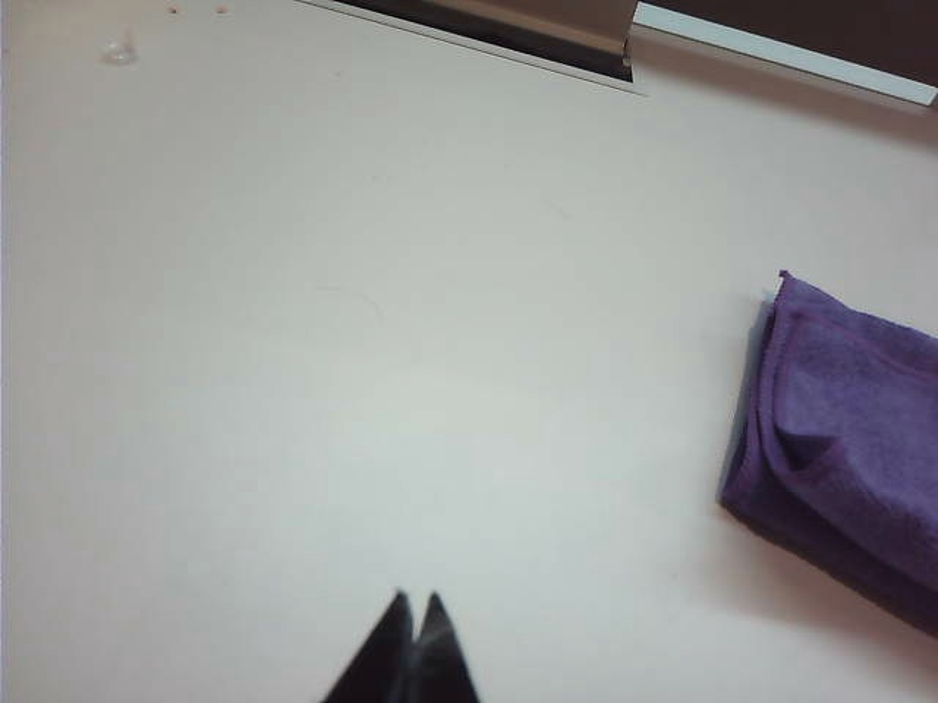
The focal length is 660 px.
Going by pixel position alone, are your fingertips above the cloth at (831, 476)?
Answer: No.
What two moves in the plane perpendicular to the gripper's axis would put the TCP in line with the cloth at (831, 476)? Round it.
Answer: The gripper should go 0.12 meters right and 0.06 meters down.
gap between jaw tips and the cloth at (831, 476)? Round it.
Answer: 0.17 meters from the fingertips.
